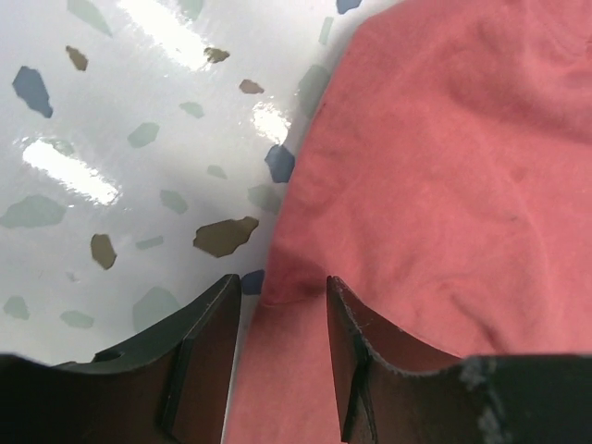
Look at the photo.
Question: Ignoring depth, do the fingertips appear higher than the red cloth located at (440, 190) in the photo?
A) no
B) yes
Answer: A) no

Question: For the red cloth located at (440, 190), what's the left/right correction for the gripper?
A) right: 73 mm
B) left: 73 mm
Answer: A) right: 73 mm

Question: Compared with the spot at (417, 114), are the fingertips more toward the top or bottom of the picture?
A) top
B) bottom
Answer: B) bottom

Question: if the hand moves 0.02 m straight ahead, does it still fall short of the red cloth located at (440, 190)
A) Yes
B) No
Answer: A) Yes

